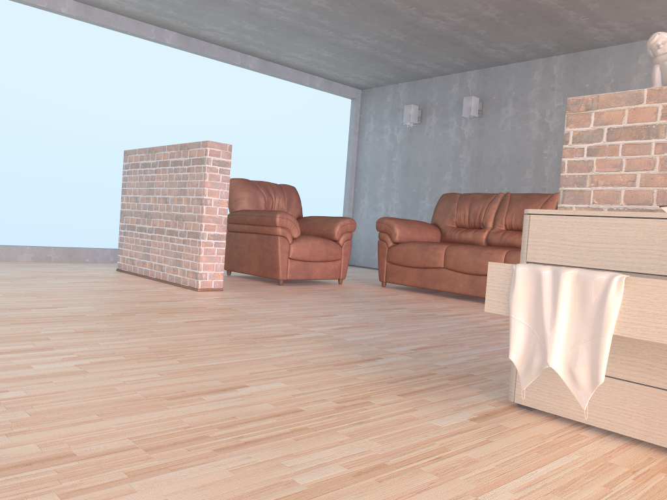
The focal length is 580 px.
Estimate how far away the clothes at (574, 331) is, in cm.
145.7
